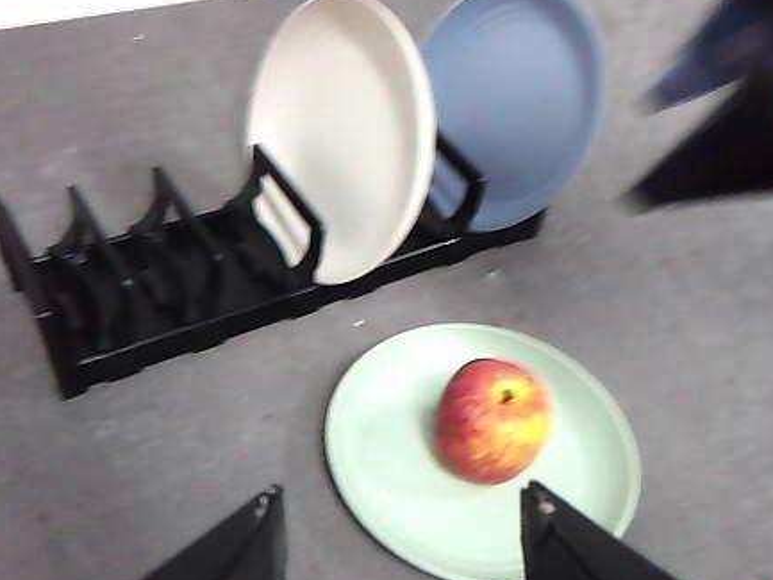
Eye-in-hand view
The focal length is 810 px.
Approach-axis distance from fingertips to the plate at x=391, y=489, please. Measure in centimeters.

The plate at x=391, y=489 is 33.1 centimeters ahead.

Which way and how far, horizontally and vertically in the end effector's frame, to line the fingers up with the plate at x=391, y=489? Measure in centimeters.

Shift 0.8 centimeters to the left and 19.1 centimeters down.

